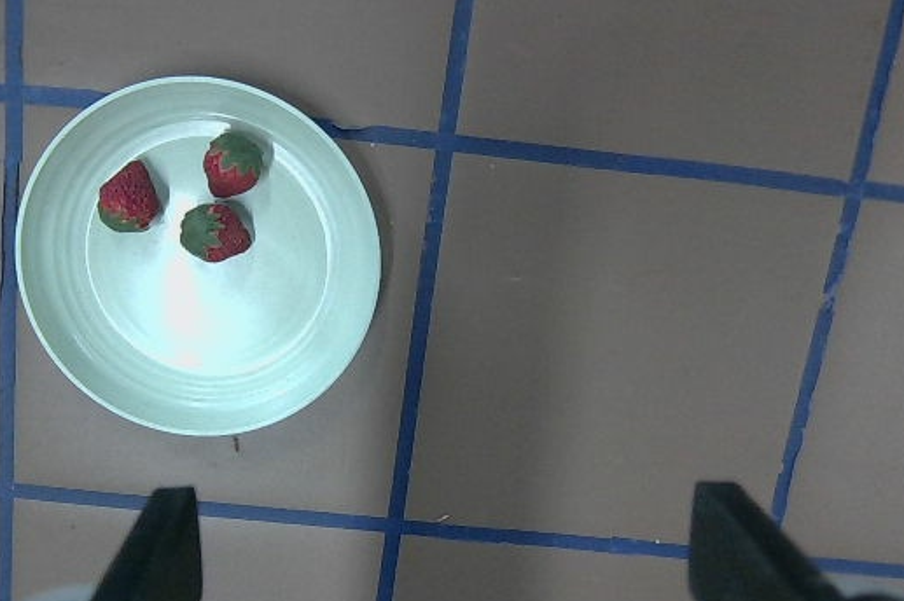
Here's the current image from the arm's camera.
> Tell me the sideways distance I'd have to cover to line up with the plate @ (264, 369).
left: 89 millimetres
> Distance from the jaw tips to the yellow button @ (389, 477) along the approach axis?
no yellow button in this image
